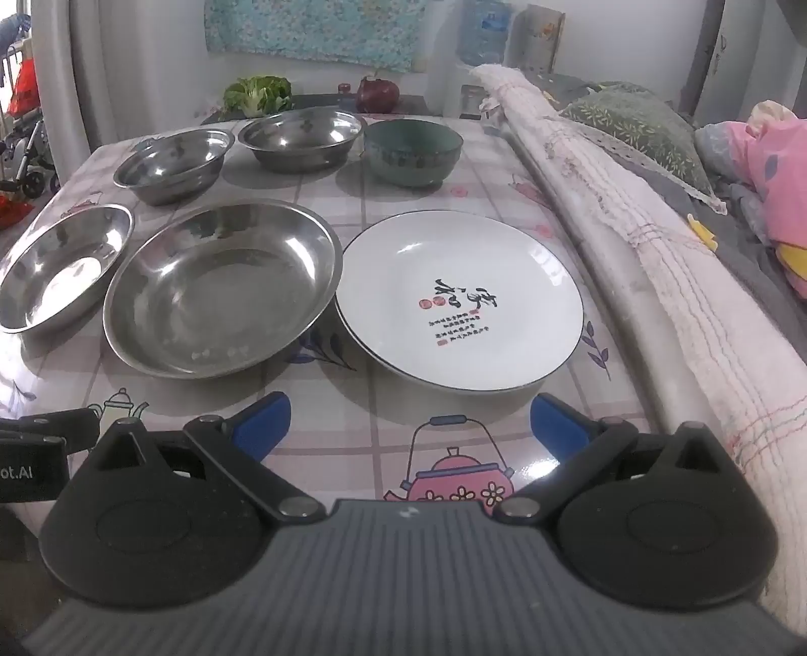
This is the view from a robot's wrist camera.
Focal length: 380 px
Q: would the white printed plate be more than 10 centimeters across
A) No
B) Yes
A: B
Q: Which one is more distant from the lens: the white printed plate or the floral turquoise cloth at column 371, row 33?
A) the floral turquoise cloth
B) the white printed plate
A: A
